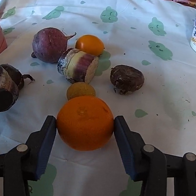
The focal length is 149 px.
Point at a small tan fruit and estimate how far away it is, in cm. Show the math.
Location: (80, 90)
Edge pixels: (66, 92), (93, 88)
Span in pixels = √((93 - 66)² + (92 - 88)²) = 27 px
Actual span ≈ 2.8 cm
Distance = focal length × actual span / span in pixels = 149 × 2.8 / 27 = 15.5 cm
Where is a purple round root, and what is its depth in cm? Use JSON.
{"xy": [50, 45], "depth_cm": 18.2}
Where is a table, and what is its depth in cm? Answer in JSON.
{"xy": [179, 98], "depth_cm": 15.6}
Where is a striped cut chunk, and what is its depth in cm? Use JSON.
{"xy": [79, 65], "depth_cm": 16.0}
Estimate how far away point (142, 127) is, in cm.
13.3
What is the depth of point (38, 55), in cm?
19.0
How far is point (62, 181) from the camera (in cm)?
9.9
